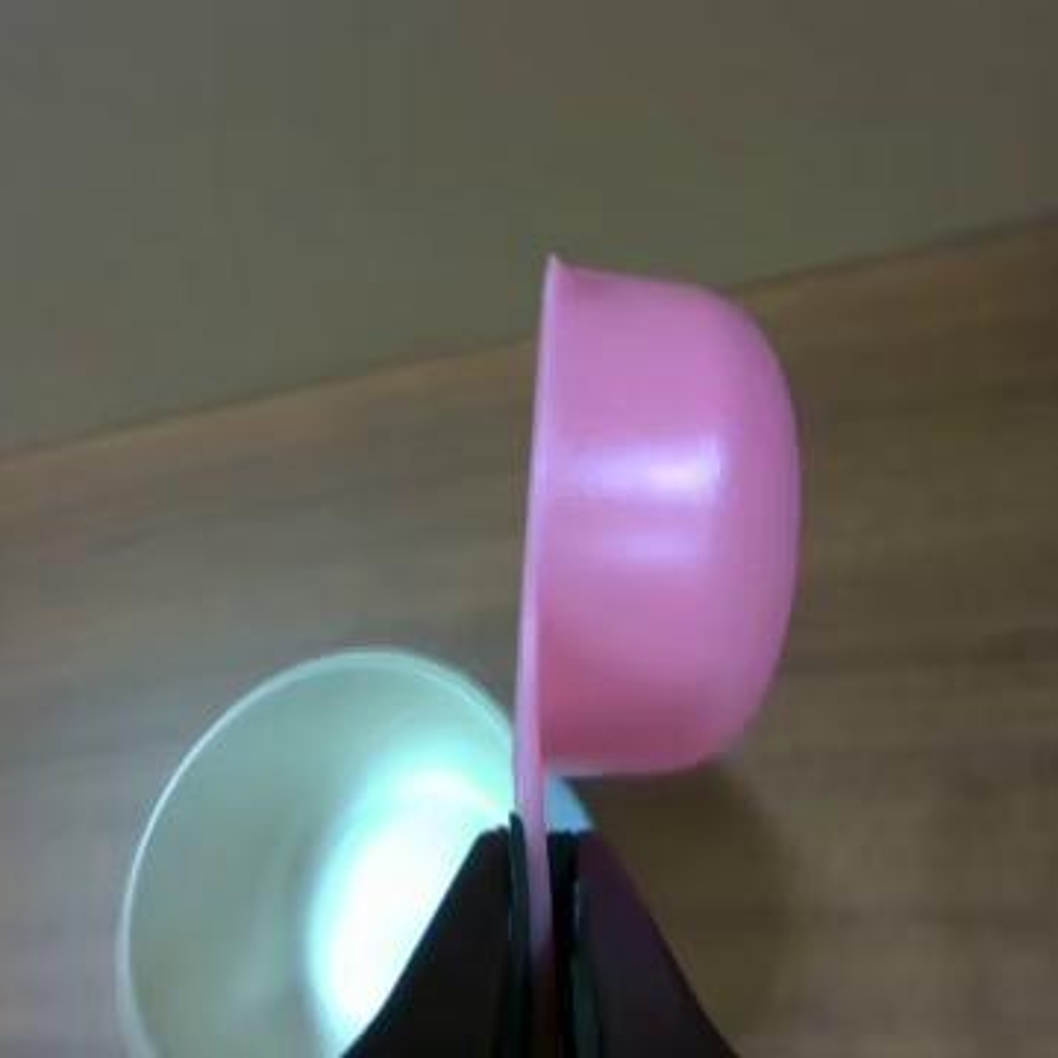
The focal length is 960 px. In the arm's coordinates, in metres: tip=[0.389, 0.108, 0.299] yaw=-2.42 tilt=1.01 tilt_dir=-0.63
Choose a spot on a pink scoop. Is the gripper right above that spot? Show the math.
Pink scoop: at (662, 465)
Where the gripper would land: (824, 1042)
Error right in the image ≈ 0.018 m, ignoring height (the point only appears left of the landing spot because of the viewpoint)
Error up in the image ≈ 0.036 m
Image right, in the arm's axes = (cos(yaw), sin(yaw)) = (cos(-2.42), sin(-2.42)) = (-0.751, -0.661)
Image up, in the arm's axes = (-sin(yaw), cos(yaw)) = (0.661, -0.751)
Move = error right * image right + error up * image up = 0.018 * (-0.751, -0.661) + 0.036 * (0.661, -0.751) = (0.010, -0.039) m
Goal = tip + move = (0.389, 0.108) + (0.010, -0.039) = (0.399, 0.069) m
Distance to move = sqrt(0.010^2 + (-0.039)^2) = 0.040 m
Lined up (within 0.02 m)? 0.040 >= 0.02, so no
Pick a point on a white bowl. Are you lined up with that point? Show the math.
White bowl: at (336, 792)
Where the gripper would land: (824, 1042)
Error right in the image ≈ -0.185 m
Error up in the image ≈ 0.094 m
Image right, in the arm's axes = (cos(yaw), sin(yaw)) = (cos(-2.42), sin(-2.42)) = (-0.751, -0.661)
Image up, in the arm's axes = (-sin(yaw), cos(yaw)) = (0.661, -0.751)
Move = error right * image right + error up * image up = -0.185 * (-0.751, -0.661) + 0.094 * (0.661, -0.751) = (0.201, 0.052) m
Goal = tip + move = (0.389, 0.108) + (0.201, 0.052) = (0.590, 0.160) m
Distance to move = sqrt(0.201^2 + 0.052^2) = 0.208 m
Lined up (within 0.02 m)? 0.208 >= 0.02, so no
